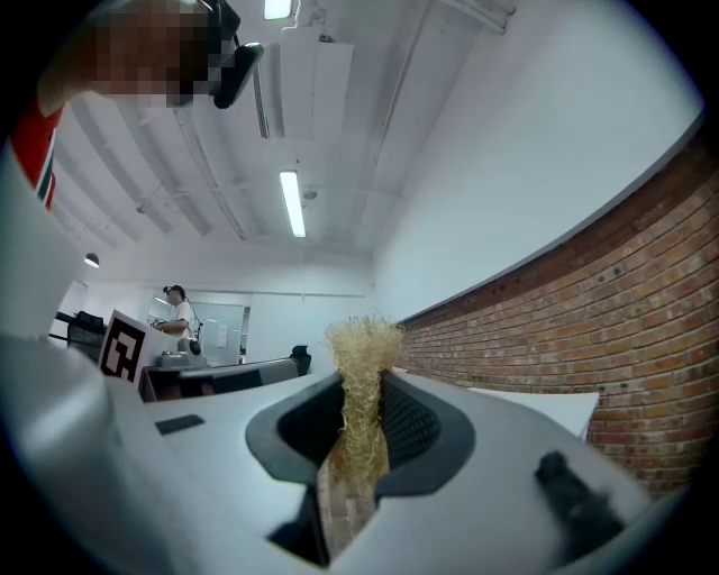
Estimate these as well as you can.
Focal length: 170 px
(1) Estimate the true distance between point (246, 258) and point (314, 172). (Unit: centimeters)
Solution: Somewhere around 236.0 cm.
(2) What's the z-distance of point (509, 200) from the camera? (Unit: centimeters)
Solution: The camera is 73.4 cm from point (509, 200).
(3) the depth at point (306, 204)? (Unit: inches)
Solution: It's roughly 105.5 in from the lens.
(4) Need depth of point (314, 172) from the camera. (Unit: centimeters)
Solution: Roughly 224.2 cm from the viewpoint.
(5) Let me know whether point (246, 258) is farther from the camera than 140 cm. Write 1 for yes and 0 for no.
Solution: 1
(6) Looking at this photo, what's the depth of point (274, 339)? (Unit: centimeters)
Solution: 284.5 cm or so.
